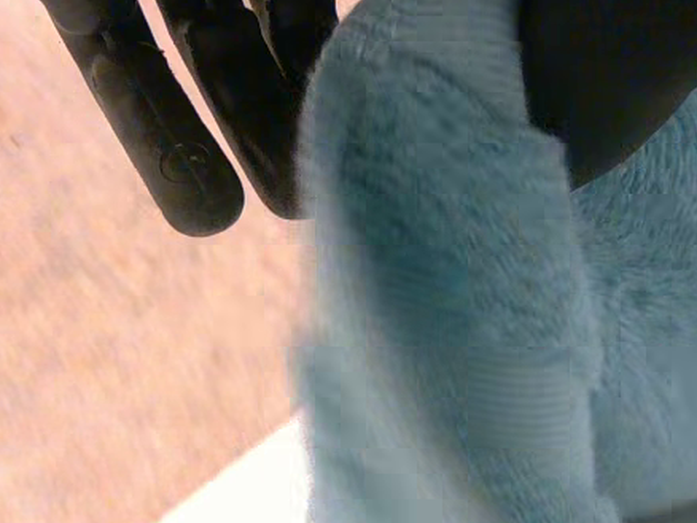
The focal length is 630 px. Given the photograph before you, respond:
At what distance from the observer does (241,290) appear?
63.9 cm

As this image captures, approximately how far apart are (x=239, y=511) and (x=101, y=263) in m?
0.26

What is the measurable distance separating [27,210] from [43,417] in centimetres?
19.2

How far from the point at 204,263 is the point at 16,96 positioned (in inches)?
9.18

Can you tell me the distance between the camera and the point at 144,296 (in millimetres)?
613

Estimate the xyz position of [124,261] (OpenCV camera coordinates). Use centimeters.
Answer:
(-21.5, -0.1, 60.8)

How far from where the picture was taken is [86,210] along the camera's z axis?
0.60 m

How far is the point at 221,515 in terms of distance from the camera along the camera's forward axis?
551 mm

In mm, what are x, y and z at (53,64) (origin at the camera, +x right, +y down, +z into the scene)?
(-281, -188, 590)

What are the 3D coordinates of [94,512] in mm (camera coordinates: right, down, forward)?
(-236, 234, 601)

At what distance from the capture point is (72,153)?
59.5 cm

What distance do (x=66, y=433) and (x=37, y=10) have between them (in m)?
0.40

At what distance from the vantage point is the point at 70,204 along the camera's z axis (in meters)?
0.59

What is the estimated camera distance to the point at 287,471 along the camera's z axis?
556 millimetres

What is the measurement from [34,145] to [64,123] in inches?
1.34

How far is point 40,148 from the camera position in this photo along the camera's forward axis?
1.928 ft

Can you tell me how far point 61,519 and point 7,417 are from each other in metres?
0.11

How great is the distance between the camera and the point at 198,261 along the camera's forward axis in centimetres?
62.7
